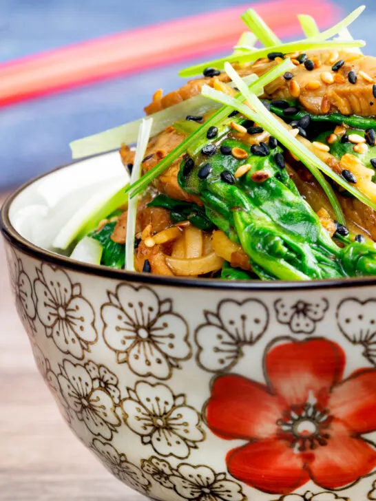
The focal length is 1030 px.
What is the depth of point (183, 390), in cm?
17.1
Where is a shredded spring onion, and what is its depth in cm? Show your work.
Pixel: (133, 127)
Endpoints: (72, 155), (251, 80)
Apparent span = sqrt((251 - 72)^2 + (155 - 80)^2) = 194 px
True span: about 4.2 cm
Depth = focal length * true span / apparent span = 1030 * 4.2 / 194 = 22.3 cm
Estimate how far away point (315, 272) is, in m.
0.178
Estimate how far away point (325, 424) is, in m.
0.169
